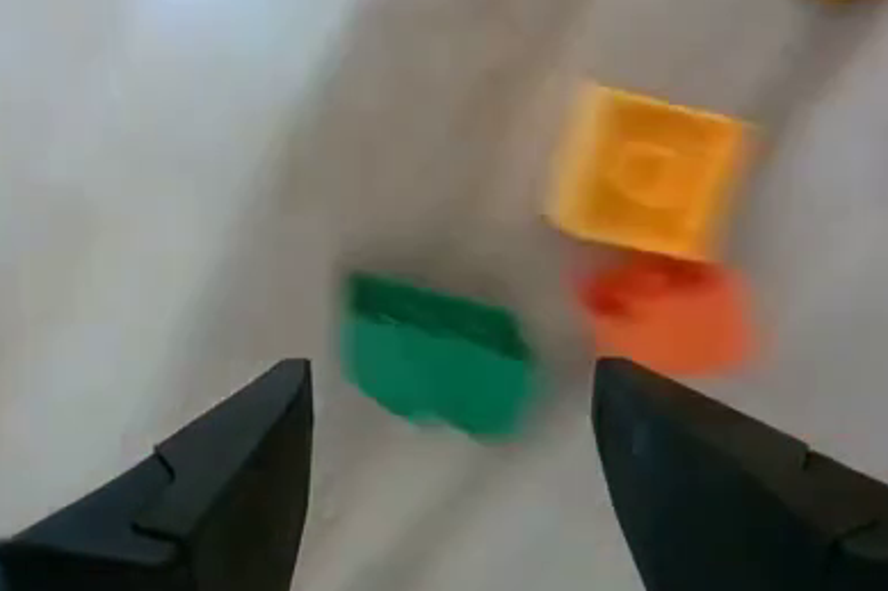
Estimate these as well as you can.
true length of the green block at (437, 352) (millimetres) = 47
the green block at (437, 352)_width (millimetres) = 33
